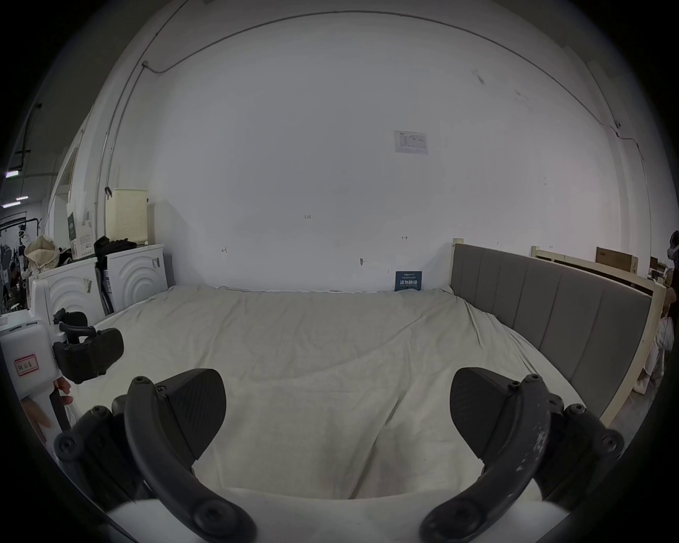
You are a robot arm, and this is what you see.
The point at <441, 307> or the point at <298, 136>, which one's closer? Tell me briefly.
The point at <441, 307> is in front.
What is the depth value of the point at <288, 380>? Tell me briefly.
0.459 m.
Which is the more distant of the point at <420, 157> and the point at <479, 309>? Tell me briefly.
The point at <420, 157>, I'd say.
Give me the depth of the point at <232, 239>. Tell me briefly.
I'd estimate 1.287 m.
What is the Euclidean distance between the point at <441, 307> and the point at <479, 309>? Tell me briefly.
About 0.191 m.
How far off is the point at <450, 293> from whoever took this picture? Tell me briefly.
I'd say 1.084 m.
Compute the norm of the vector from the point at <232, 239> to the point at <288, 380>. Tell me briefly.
The distance is about 1.159 m.
